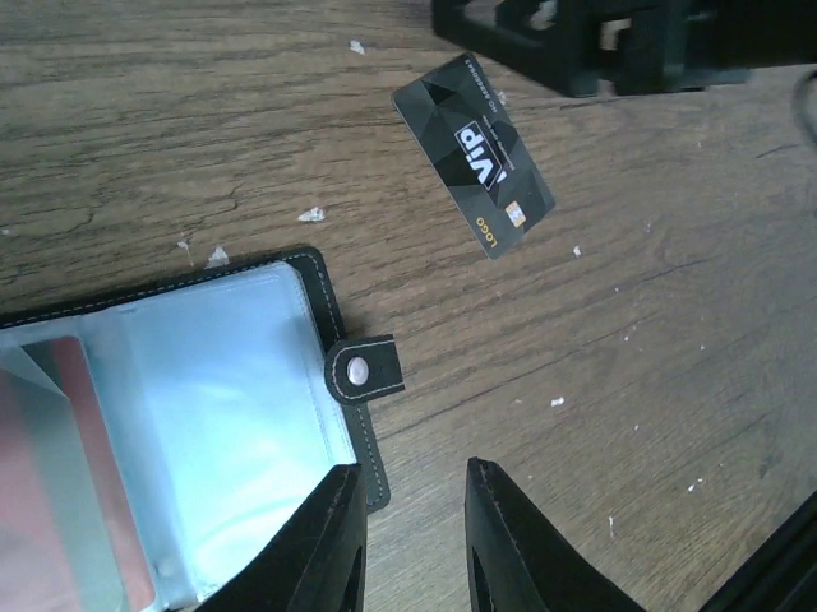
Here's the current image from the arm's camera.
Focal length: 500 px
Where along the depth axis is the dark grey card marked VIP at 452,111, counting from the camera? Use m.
That's 0.227 meters.
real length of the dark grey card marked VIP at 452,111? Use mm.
Roughly 85 millimeters.
